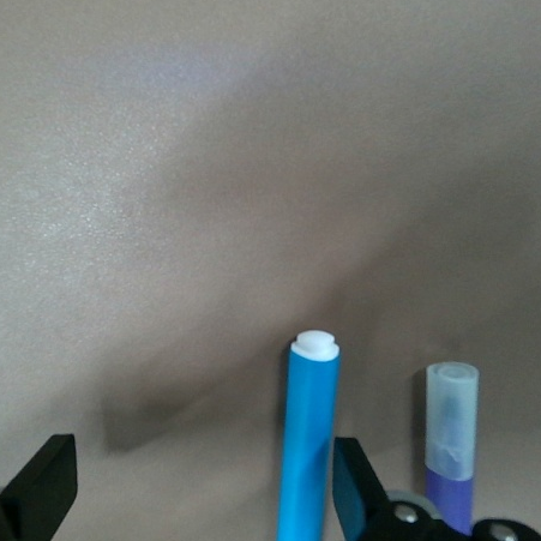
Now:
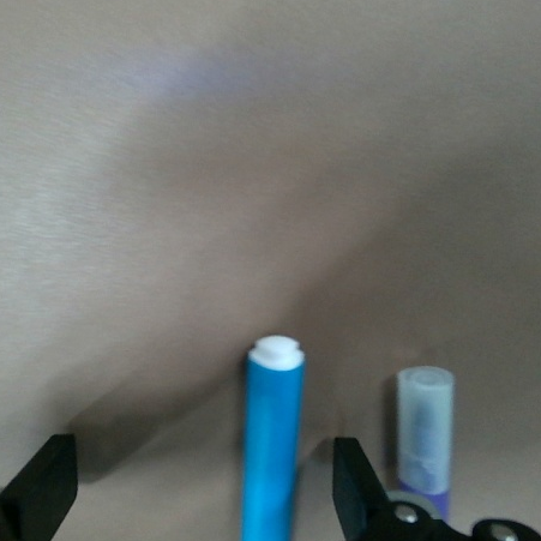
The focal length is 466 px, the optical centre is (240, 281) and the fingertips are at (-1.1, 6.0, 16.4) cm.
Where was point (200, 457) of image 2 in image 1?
[241, 441]
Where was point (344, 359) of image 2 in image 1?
[377, 352]
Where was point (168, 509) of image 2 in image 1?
[208, 489]
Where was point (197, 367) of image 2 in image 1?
[242, 358]
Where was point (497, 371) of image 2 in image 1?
[519, 367]
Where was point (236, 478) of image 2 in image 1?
[275, 461]
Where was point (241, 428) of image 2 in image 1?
[281, 415]
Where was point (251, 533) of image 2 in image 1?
[289, 511]
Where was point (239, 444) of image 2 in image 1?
[279, 429]
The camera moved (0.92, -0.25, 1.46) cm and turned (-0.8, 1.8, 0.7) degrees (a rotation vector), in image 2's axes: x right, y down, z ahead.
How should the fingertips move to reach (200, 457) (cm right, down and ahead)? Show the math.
Same point in image 1: (241, 441)
Lens distortion: small
Without the rotation = (241, 441) rotated by (0.8, -1.8, -0.7) degrees = (228, 434)
Shift in x = 228 − 200 = 28 px
Pixels from centre = 228 − 240 = -12 px
Depth = (focal length × move right − pixels from centre × move ahead) ÷ shift = (466 × 0.92 − (-12) × 1.46) ÷ 28 = (428.72 − (-17.52)) ÷ 28 = 446.24 ÷ 28 = 15.9 cm
Right of the camera = (x − centre x) × depth ÷ focal length = (200 − 240) × 15.9 ÷ 466 = -1.4 cm
Down from the camera = (y − centre y) × depth ÷ focal length = (457 − 281) × 15.9 ÷ 466 = 6.0 cm
From the fingertips = (right, down, depth) − fingertips = (-1.4, 6.0, 15.9) − (-1.1, 6.0, 16.4) = (-0.3, 0.0, -0.5) cm
Is that point where the fingertips would close? yes
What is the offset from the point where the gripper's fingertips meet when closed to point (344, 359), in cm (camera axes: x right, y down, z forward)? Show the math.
Same point in image 1: (377, 352)
Lens distortion: small
Without the rotation = (377, 352) rotated by (0.8, -1.8, -0.7) degrees = (362, 343)
Shift in x = 362 − 344 = 18 px
Pixels from centre = 362 − 240 = 122 px
Depth = (focal length × move right − pixels from centre × move ahead) ÷ shift = (466 × 0.92 − 122 × 1.46) ÷ 18 = (428.72 − 178.12) ÷ 18 = 250.6 ÷ 18 = 13.9 cm
Right of the camera = (x − centre x) × depth ÷ focal length = (344 − 240) × 13.9 ÷ 466 = 3.1 cm
Down from the camera = (y − centre y) × depth ÷ focal length = (359 − 281) × 13.9 ÷ 466 = 2.3 cm
From the fingertips = (right, down, depth) − fingertips = (3.1, 2.3, 13.9) − (-1.1, 6.0, 16.4) = (4.2, -3.7, -2.5) cm
Is that point where the fingertips would close? no
